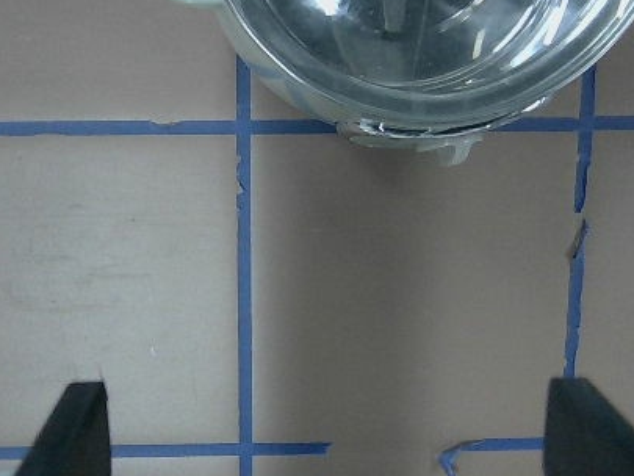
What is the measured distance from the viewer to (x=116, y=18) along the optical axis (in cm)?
49.0

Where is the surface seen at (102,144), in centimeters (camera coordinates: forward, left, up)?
(50.4, 15.0, 6.5)

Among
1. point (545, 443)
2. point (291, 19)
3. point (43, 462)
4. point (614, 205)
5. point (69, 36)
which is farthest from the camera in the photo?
point (614, 205)

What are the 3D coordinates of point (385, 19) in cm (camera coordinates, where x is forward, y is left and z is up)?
(46.0, -4.3, 13.7)

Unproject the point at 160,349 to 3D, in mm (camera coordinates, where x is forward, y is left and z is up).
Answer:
(533, 115, -82)

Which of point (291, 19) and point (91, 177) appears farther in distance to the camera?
point (91, 177)

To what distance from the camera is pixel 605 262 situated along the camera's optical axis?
0.545 meters

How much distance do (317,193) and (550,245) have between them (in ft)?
0.567

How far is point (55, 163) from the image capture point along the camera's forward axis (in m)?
0.504

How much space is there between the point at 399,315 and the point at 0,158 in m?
0.306

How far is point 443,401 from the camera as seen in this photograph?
0.554 m

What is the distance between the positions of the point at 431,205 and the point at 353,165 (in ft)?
0.208

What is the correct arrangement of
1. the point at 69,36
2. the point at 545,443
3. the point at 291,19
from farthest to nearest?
the point at 69,36, the point at 291,19, the point at 545,443

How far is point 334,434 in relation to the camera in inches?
21.77

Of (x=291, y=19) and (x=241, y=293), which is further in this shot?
(x=241, y=293)

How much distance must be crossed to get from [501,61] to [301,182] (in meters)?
0.162

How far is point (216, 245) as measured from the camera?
522mm

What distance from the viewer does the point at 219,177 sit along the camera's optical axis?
514 millimetres

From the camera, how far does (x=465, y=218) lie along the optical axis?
531 mm

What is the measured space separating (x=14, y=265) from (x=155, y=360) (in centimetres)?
12.2

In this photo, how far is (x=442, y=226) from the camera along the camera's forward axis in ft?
1.743

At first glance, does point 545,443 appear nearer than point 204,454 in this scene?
Yes
